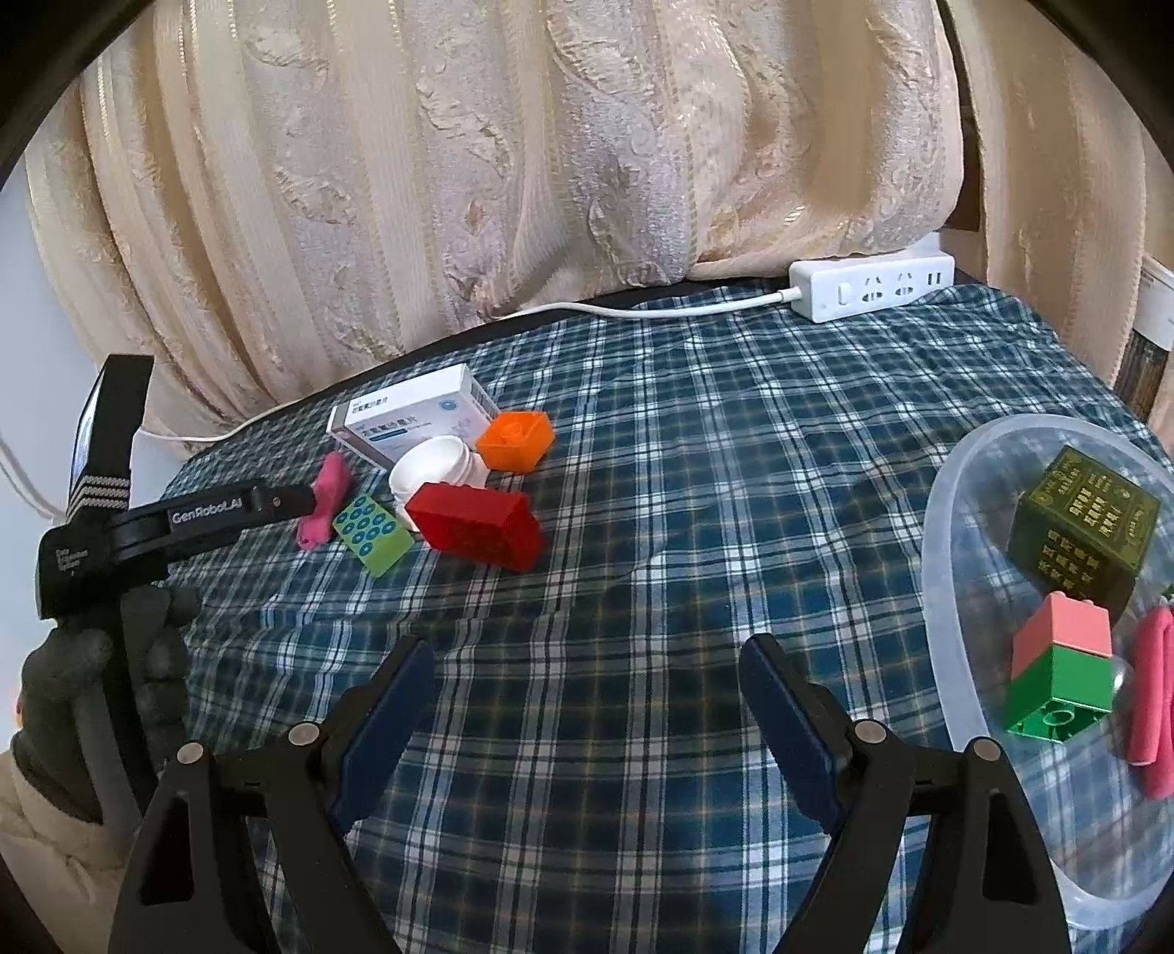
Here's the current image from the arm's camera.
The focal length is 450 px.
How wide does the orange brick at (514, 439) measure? 4.3 centimeters
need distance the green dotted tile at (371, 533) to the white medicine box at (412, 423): 6.9 centimeters
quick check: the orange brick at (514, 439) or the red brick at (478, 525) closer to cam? the red brick
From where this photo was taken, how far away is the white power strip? 27.5 centimeters
